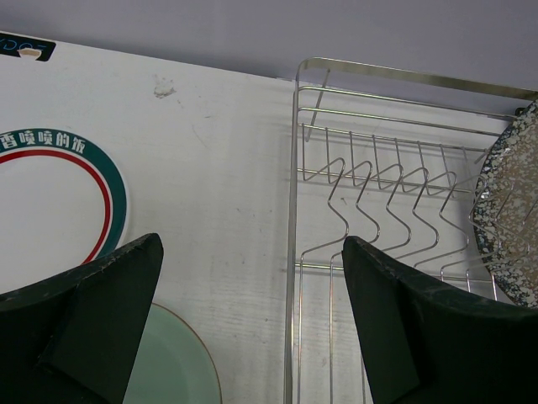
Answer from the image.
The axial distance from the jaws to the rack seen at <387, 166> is 22.4 cm.
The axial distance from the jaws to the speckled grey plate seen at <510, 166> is 18.2 cm.
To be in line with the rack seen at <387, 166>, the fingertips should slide 16.4 cm to the right.
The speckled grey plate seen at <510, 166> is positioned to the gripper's right.
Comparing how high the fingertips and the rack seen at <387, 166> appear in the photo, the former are lower.
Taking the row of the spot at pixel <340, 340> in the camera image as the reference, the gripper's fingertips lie above it.
